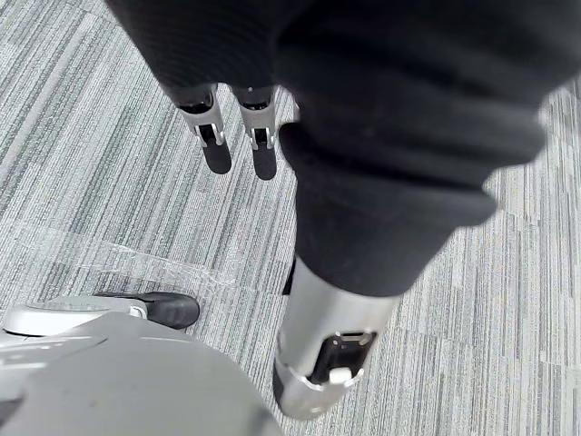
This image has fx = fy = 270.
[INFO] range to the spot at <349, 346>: 9cm
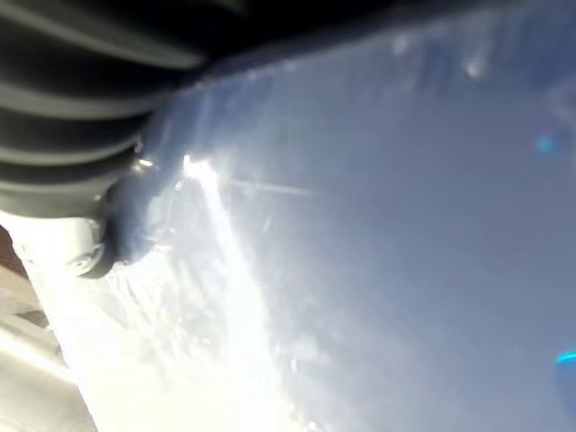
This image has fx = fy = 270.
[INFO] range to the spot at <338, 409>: 10cm
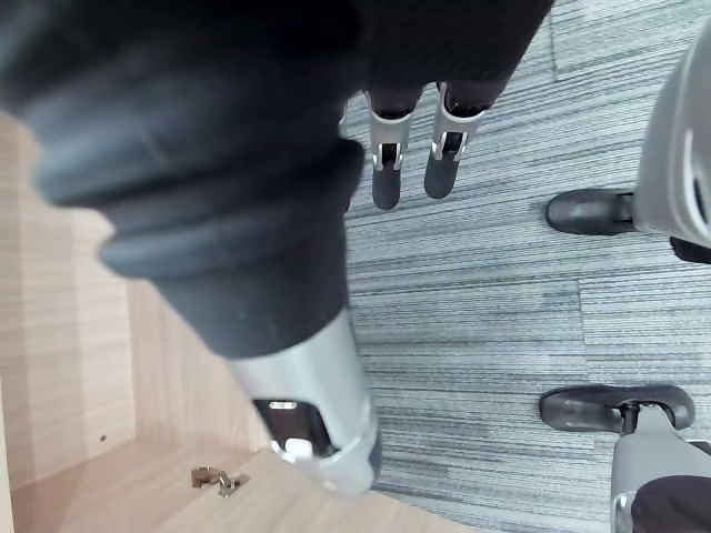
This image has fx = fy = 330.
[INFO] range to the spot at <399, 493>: 62cm
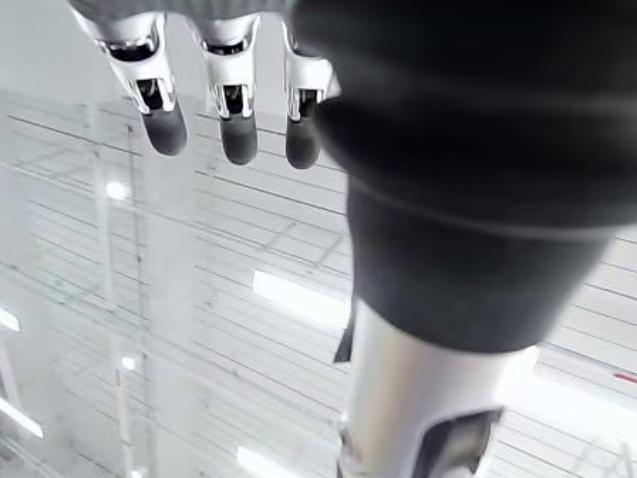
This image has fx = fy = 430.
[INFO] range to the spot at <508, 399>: 7cm
